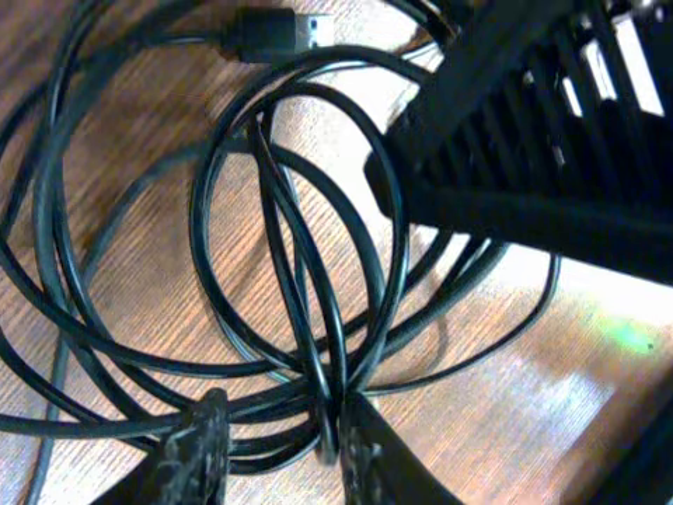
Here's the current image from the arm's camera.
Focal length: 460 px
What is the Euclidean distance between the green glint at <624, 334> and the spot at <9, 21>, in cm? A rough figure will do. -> 29 cm
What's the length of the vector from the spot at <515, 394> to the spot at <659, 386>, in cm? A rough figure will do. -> 10 cm
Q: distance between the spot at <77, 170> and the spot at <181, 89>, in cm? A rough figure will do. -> 4 cm
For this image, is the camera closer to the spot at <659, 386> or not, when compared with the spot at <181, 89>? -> nope
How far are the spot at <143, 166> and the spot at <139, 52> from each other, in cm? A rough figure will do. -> 3 cm
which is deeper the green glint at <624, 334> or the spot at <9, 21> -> the green glint at <624, 334>
